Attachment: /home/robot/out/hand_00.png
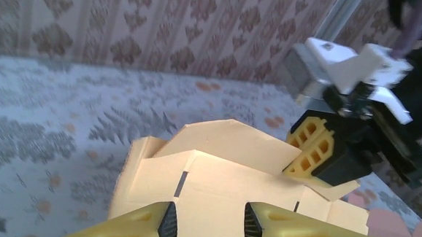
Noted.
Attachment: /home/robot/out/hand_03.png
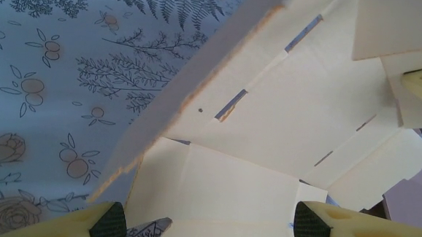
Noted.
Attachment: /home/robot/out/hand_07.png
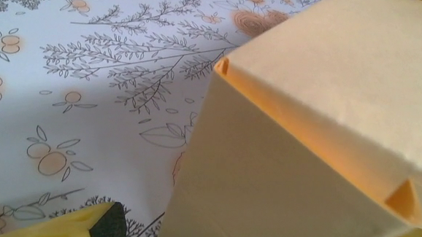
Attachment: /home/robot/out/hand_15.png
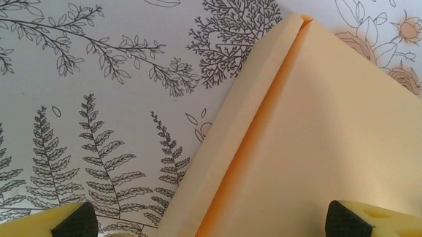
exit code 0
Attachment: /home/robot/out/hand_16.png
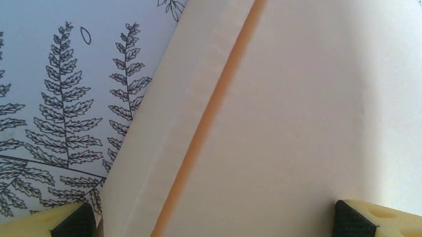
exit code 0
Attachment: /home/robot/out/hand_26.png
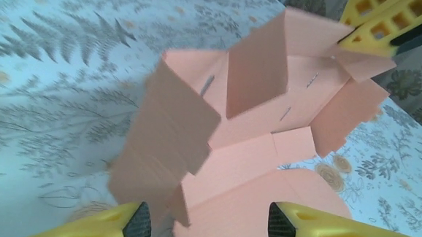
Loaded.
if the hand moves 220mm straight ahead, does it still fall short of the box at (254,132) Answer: no
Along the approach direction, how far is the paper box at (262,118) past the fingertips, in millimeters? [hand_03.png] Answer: 71mm
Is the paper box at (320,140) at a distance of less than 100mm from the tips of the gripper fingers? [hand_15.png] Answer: yes
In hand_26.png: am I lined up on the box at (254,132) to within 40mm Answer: no
